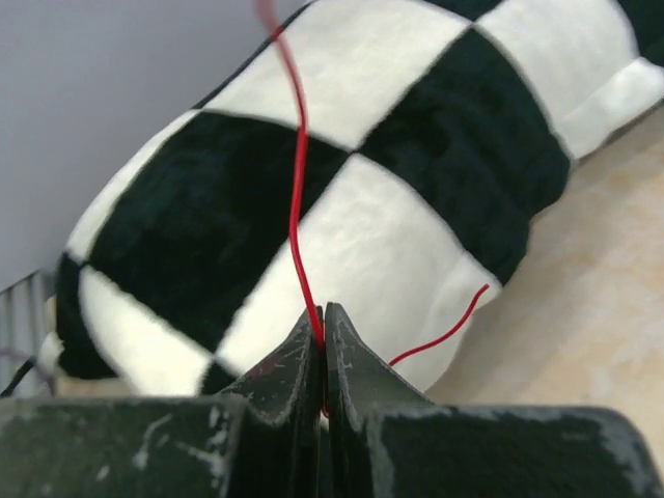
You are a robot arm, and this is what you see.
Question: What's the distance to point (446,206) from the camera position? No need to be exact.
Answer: about 29 cm

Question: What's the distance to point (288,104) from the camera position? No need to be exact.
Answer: about 31 cm

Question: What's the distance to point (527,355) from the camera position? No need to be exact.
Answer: about 36 cm

